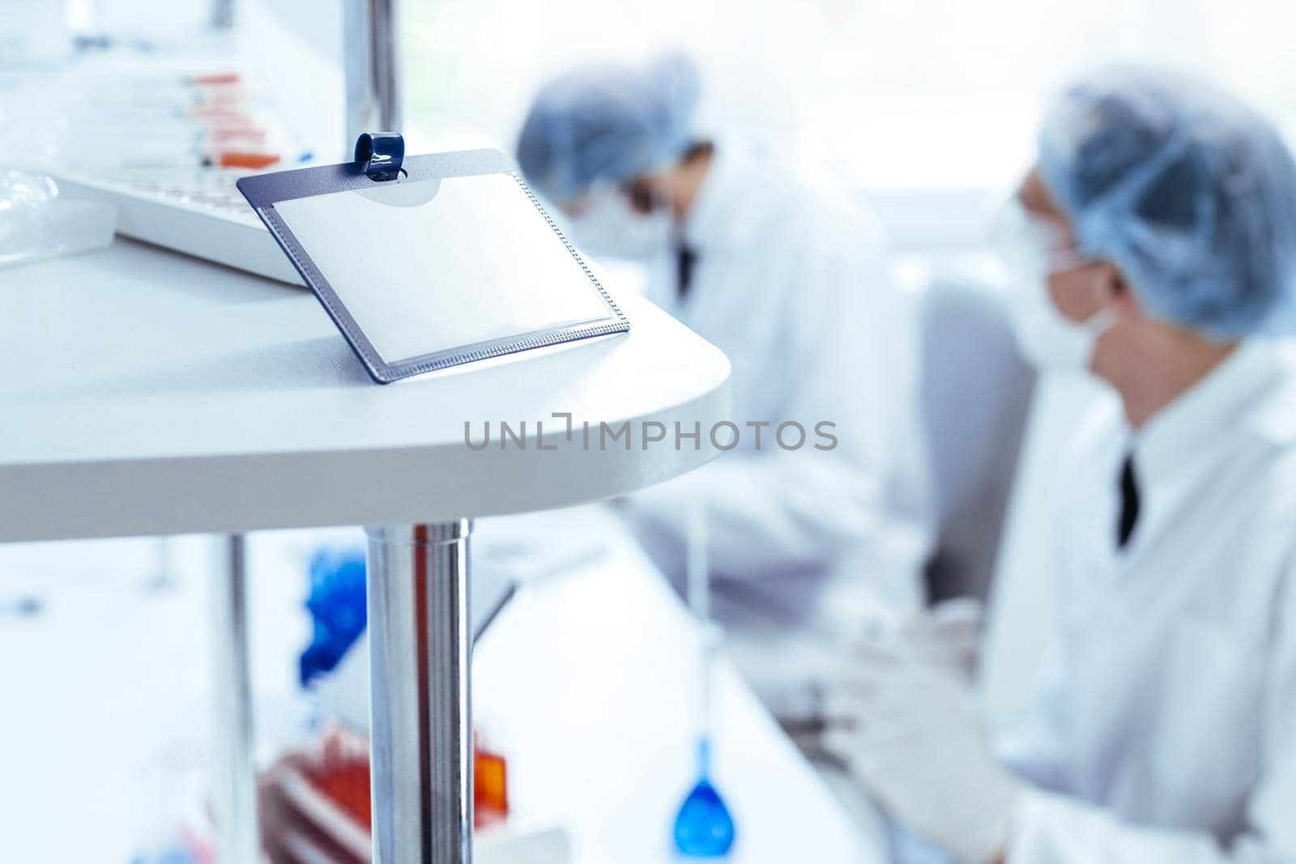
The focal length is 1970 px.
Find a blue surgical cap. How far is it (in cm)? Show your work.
Position in the image: (607, 125)
Endpoints: (518, 163), (697, 84)
Span in the image = sqrt((697 - 518)^2 + (163 - 84)^2) = 196 px
Actual span ≈ 23.5 cm
Distance from the camera = focal length * actual span / span in the image = 1970 * 23.5 / 196 = 236.2 cm
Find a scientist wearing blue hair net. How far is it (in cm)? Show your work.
Position in the image: (777, 346)
Endpoints: (641, 66), (818, 708)
Span in the image = sqrt((818 - 641)^2 + (708 - 66)^2) = 666 px
Actual span ≈ 80.4 cm
Distance from the camera = focal length * actual span / span in the image = 1970 * 80.4 / 666 = 237.8 cm
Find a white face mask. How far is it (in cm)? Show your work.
Position in the image: (1033, 297)
Endpoints: (1011, 201), (1072, 371)
Span in the image = sqrt((1072 - 1011)^2 + (371 - 201)^2) = 181 px
Actual span ≈ 17.9 cm
Distance from the camera = focal length * actual span / span in the image = 1970 * 17.9 / 181 = 194.8 cm
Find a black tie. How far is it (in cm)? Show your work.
Position in the image: (1127, 503)
Endpoints: (1123, 548), (1131, 453)
Span in the image = sqrt((1131 - 1123)^2 + (548 - 453)^2) = 95 px
Actual span ≈ 9.0 cm
Distance from the camera = focal length * actual span / span in the image = 1970 * 9.0 / 95 = 186.6 cm
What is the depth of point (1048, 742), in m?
1.94
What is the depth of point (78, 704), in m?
1.56
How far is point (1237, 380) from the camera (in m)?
1.79
